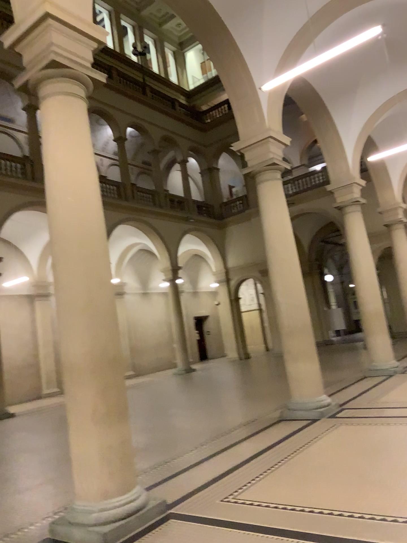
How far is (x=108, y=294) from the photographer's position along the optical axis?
162 inches

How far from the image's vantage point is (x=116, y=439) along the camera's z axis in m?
3.84

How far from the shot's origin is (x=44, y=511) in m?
4.28

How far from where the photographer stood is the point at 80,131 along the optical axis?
14.0 ft

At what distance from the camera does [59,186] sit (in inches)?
164

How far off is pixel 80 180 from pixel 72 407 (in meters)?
2.03

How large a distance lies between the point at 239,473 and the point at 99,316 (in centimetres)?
218

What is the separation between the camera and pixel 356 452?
15.6 ft

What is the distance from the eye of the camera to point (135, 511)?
3801mm

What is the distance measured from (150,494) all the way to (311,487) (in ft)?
4.91

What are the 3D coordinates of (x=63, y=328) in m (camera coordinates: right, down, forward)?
(-1.22, 0.55, 3.97)

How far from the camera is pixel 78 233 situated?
13.3ft

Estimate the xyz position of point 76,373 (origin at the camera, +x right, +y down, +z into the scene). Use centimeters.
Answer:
(-109, 93, 389)

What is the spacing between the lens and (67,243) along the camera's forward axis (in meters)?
4.03

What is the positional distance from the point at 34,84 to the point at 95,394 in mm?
3001

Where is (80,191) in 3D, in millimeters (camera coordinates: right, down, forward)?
(-1123, -688, 4160)

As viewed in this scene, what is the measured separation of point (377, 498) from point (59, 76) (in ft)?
15.3
